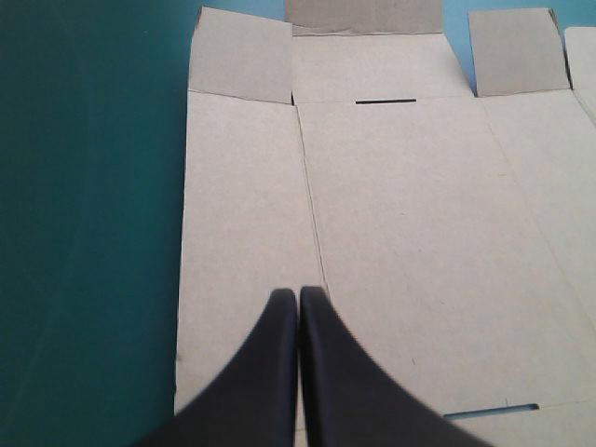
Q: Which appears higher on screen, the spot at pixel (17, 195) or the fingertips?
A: the spot at pixel (17, 195)
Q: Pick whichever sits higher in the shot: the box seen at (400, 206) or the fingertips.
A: the box seen at (400, 206)
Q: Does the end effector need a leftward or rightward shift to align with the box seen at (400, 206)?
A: right
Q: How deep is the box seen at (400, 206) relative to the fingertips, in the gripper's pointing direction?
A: 223 millimeters
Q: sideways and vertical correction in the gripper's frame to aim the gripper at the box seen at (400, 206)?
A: right: 82 millimeters, down: 56 millimeters
